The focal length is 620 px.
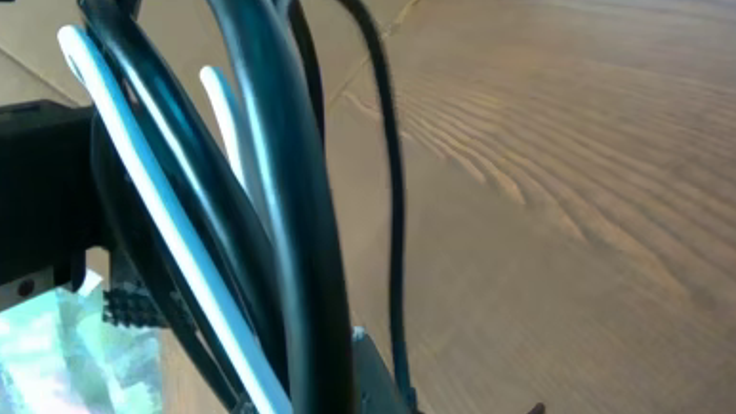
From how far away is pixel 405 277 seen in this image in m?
0.563

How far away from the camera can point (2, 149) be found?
0.147 metres

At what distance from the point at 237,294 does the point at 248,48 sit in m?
0.030

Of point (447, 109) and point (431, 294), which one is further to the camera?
point (447, 109)

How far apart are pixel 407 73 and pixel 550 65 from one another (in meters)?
0.262

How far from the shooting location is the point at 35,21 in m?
0.788

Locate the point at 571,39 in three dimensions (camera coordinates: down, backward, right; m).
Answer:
(-0.159, -0.594, 0.190)

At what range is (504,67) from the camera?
64.9 cm

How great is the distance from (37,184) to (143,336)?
0.914 metres

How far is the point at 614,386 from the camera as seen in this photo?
0.366m

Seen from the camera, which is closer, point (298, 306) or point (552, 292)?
point (298, 306)

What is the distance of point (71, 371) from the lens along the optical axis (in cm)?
97.8

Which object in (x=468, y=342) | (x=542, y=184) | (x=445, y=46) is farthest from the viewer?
(x=445, y=46)

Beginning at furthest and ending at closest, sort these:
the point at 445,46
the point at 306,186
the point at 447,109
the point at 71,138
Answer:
the point at 445,46 > the point at 447,109 > the point at 71,138 > the point at 306,186

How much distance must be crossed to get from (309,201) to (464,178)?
0.531 meters

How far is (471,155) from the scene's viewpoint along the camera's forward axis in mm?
601

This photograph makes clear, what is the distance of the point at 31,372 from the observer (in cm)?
95.6

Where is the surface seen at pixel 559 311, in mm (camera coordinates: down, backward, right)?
(68, -422, 124)

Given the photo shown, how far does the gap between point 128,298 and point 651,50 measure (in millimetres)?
460

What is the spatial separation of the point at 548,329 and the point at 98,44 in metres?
0.383

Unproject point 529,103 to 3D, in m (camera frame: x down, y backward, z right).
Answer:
(-0.096, -0.582, 0.147)

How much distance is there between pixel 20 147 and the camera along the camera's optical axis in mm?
151

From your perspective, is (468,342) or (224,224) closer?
(224,224)
